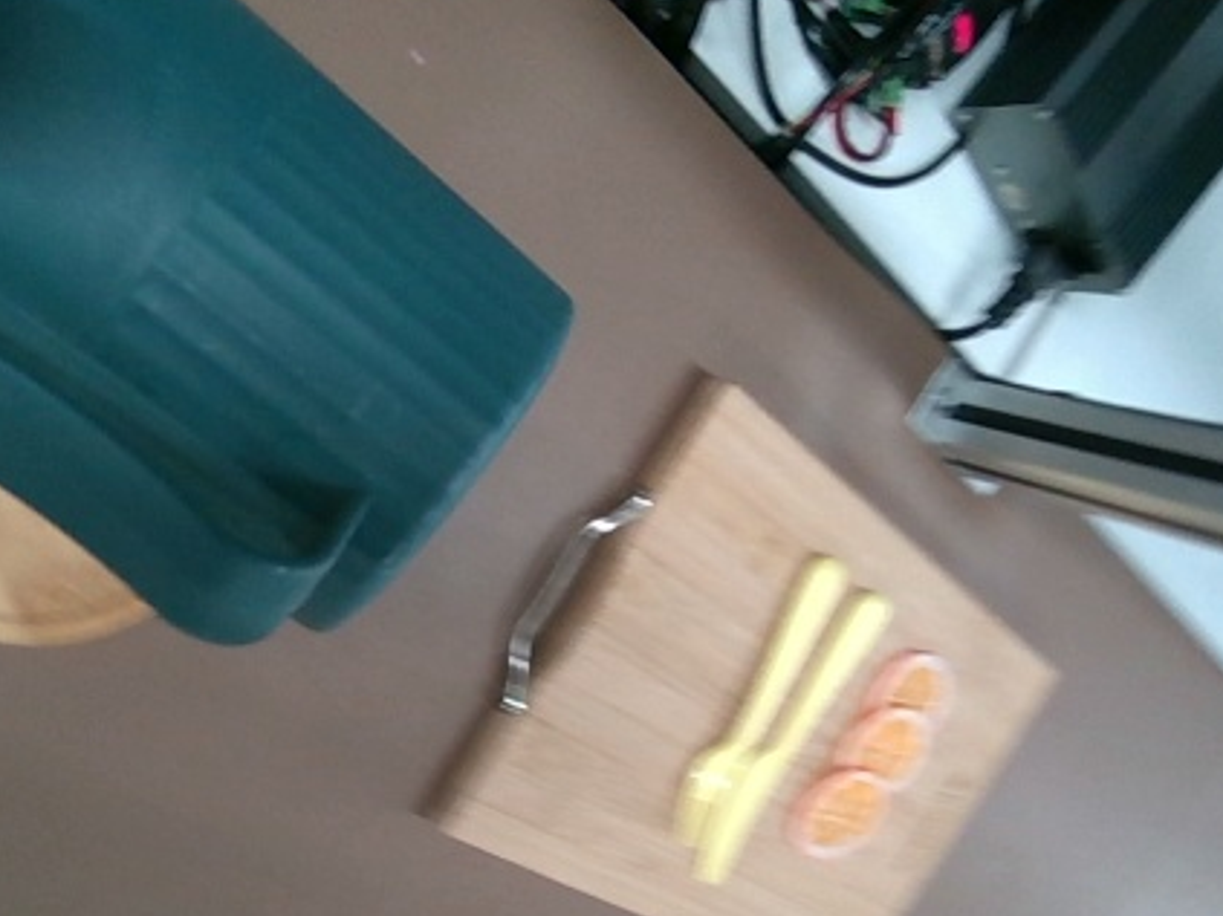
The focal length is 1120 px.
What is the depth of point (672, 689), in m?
0.537
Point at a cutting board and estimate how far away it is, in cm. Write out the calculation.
Position in the image: (565, 790)
Edge pixels: (637, 911), (885, 521)
Size in pixels = sqrt((885 - 637)**2 + (911 - 521)**2) = 462 px
Physical size ~ 23.6 cm
Distance = focal length * physical size / size in pixels = 1120 * 23.6 / 462 = 57.2 cm
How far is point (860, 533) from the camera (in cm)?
56.2
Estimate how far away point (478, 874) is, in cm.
53.9
